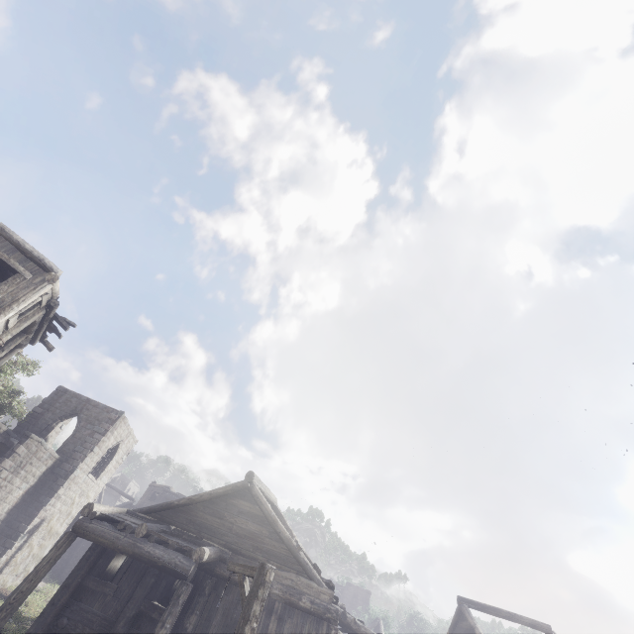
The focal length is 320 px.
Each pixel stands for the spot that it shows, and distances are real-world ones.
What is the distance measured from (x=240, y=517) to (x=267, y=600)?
9.63ft

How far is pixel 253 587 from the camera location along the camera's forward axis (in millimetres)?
6711

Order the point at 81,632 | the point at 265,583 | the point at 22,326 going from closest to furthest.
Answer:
the point at 265,583
the point at 81,632
the point at 22,326

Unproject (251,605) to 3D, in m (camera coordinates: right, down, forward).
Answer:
(-1.34, 5.86, 6.44)

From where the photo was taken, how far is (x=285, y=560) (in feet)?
39.8

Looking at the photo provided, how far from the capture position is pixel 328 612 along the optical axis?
1095cm

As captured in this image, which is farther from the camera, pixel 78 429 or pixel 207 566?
pixel 78 429

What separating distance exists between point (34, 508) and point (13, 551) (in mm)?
2286

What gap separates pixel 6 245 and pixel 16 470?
16107mm

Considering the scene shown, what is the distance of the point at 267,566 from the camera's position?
273 inches

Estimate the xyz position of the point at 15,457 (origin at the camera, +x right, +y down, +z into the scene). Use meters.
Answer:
(-17.89, 8.31, 18.80)

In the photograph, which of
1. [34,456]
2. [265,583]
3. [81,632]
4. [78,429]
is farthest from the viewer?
[78,429]

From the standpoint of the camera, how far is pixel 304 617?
1091 centimetres

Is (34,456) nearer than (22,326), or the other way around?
(22,326)

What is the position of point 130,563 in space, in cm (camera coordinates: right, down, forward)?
(-698, 920, 1185)

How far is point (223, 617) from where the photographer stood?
10883 millimetres

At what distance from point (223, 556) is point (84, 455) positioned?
58.0 ft

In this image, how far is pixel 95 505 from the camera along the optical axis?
1141 cm

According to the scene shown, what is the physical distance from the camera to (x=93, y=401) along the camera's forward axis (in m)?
26.0

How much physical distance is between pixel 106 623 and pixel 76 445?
17.1 metres

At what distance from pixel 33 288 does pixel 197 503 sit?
1043cm

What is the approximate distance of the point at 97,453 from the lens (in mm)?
24484

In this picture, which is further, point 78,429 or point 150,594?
point 78,429
